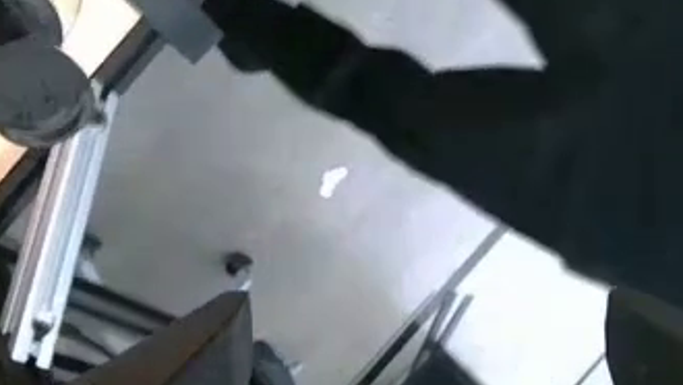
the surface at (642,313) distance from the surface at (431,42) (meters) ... 1.6
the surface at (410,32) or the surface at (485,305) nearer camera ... surface at (410,32)
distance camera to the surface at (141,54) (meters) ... 0.4
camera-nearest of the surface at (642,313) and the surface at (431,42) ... surface at (642,313)
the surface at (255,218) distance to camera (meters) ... 1.6
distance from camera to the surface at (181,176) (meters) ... 1.4
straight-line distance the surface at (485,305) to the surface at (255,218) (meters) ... 1.1
